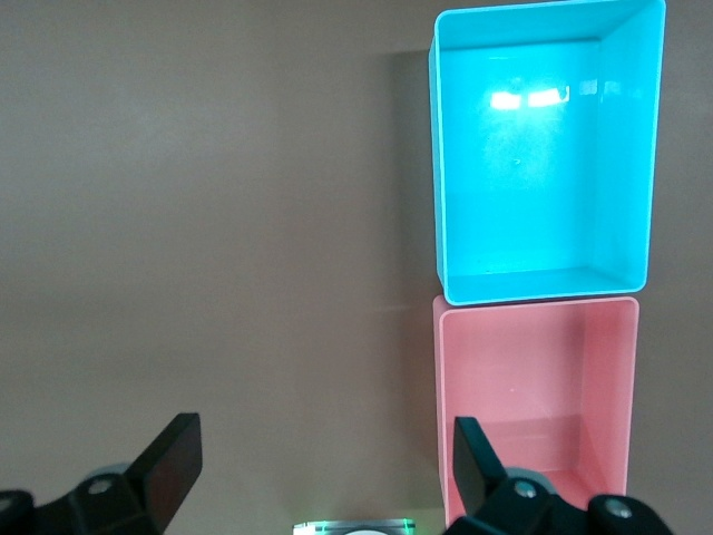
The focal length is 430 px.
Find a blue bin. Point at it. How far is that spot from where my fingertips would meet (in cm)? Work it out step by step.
Where the fingertips would meet: at (330, 426), depth ≈ 16.4 cm
Blue bin: at (546, 88), depth ≈ 55.4 cm
Forward = object depth - fingertip depth = 55.4 - 16.4 = 39.0 cm
Right of the fingertips ≈ 25.3 cm
Down from the fingertips ≈ -29.4 cm
Distance = √(forward² + right² + down²) = √(39.0² + 25.3² + (-29.4)²) = 55.0 cm
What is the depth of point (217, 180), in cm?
57.4
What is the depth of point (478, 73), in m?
0.550
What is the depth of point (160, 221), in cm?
58.6
